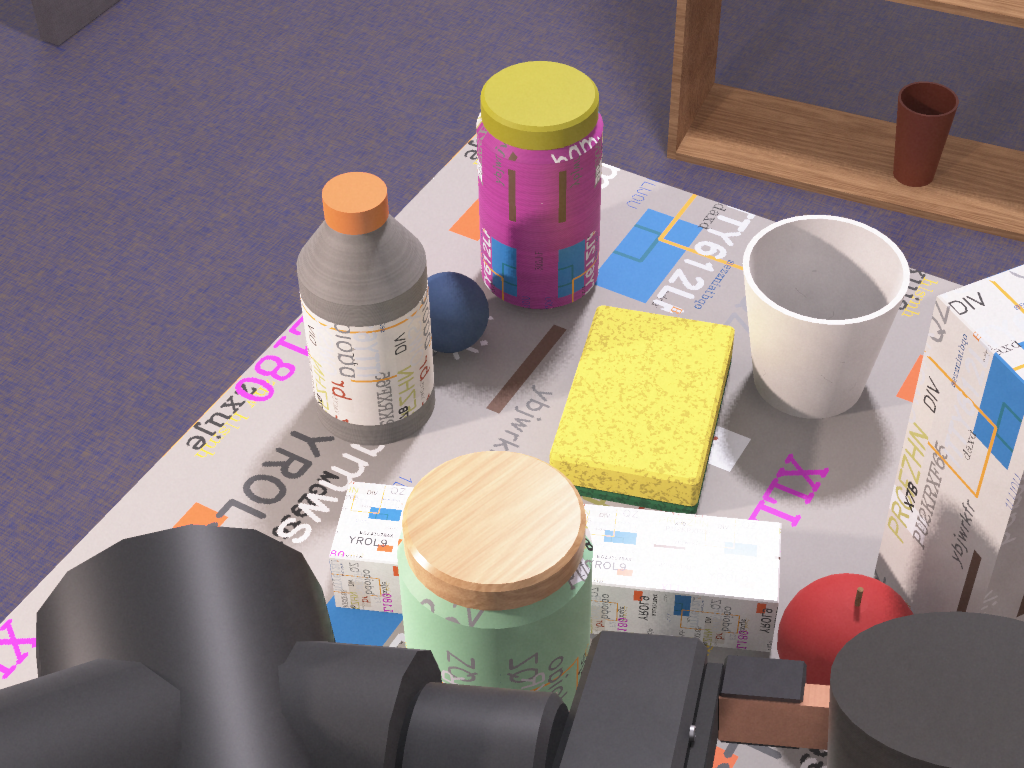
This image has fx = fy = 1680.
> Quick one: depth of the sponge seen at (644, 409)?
83.1 cm
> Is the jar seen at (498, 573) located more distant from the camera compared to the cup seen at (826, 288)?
Nope
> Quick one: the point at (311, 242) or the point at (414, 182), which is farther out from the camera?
The point at (414, 182)
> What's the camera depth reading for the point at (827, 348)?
81.2 cm
